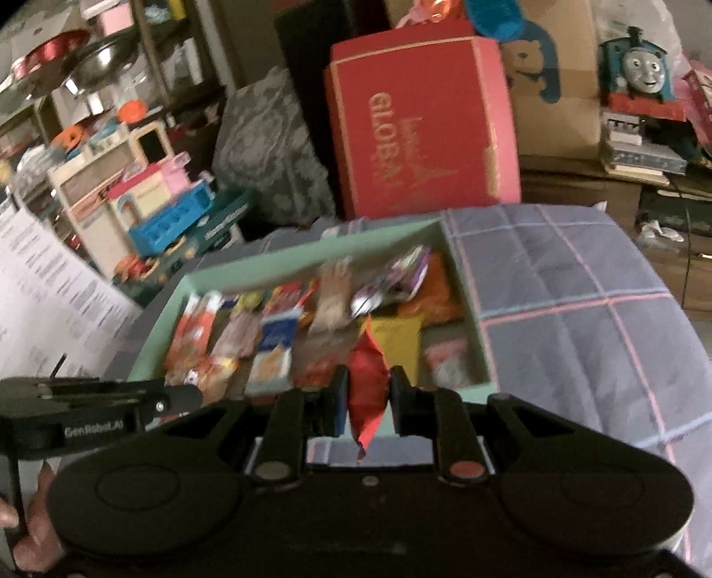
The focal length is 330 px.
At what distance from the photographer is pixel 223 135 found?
1067mm

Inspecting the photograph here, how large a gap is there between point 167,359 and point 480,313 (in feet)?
1.251

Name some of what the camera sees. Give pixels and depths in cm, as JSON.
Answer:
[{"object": "red snack packet", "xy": [367, 391], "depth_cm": 12.6}, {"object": "pale green box", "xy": [475, 391], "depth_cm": 21.7}, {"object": "plaid cloth", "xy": [578, 311], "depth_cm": 30.1}]

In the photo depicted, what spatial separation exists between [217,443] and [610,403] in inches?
11.66

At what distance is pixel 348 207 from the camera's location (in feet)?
2.138

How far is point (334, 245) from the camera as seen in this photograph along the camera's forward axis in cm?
41.5

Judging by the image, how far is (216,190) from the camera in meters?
1.124

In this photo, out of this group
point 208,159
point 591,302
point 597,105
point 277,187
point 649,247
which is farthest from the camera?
point 208,159

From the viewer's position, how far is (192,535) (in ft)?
0.115

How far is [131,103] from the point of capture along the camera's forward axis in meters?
0.778

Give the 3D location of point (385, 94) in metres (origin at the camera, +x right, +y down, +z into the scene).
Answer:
(0.029, -0.362, 0.521)

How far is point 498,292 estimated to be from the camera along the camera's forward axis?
35.4cm

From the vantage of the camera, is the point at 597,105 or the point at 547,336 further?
the point at 597,105

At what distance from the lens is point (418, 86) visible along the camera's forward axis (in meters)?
0.498

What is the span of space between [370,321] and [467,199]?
354 millimetres

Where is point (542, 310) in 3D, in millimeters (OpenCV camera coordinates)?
(184, 17, 317)

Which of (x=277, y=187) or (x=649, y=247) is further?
(x=277, y=187)

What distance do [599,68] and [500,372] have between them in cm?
61.7
